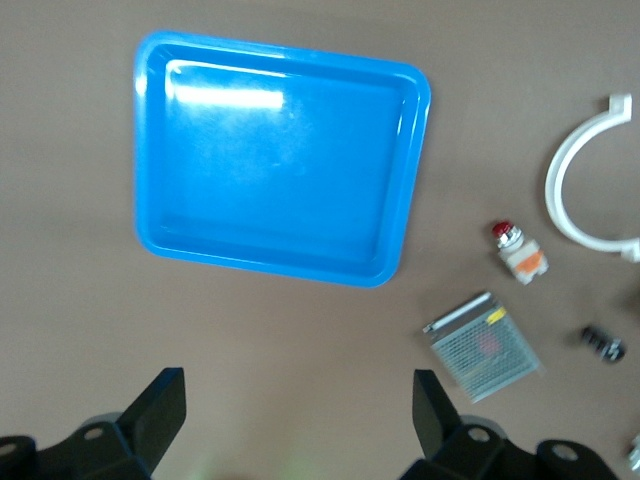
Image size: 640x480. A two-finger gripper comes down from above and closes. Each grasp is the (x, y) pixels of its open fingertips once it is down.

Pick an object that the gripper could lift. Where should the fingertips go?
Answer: [[494, 263], [534, 234]]

